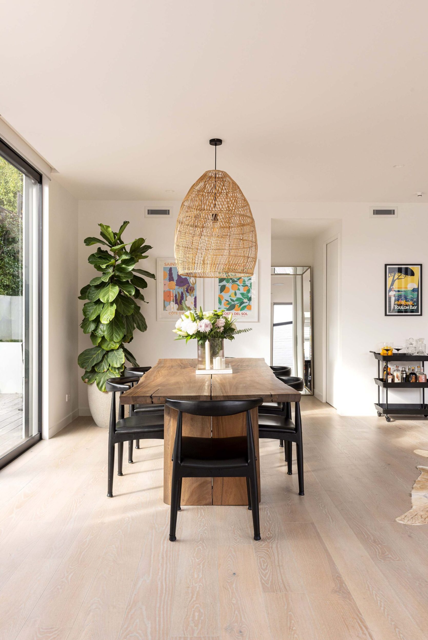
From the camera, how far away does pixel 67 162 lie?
440cm

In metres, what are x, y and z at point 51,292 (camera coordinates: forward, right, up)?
(4.79, -1.67, 0.29)

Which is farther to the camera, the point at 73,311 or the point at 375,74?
the point at 73,311

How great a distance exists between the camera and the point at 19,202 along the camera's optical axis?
4141 mm

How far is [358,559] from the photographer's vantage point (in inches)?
93.3

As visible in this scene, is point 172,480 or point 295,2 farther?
point 172,480

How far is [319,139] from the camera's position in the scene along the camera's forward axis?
3.79m

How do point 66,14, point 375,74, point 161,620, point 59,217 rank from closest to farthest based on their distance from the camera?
point 161,620
point 66,14
point 375,74
point 59,217

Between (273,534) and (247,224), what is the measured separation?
219 cm

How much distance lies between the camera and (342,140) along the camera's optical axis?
3.83 meters

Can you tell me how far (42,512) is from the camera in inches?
116

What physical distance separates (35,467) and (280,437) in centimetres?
207

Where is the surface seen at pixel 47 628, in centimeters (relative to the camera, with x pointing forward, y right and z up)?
(184, -66, -122)

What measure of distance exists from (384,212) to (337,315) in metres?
1.42

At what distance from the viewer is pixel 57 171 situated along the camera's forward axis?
4719 millimetres

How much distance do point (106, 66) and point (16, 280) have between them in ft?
6.92

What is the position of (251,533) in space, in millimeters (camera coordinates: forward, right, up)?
(2658, 217, -1226)

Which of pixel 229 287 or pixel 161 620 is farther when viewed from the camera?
pixel 229 287

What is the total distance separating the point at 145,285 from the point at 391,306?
3098 mm

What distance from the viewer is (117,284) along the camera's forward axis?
513 centimetres

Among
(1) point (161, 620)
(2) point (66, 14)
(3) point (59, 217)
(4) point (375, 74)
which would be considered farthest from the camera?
(3) point (59, 217)

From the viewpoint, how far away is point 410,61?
2.61m

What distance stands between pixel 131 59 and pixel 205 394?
1952 mm
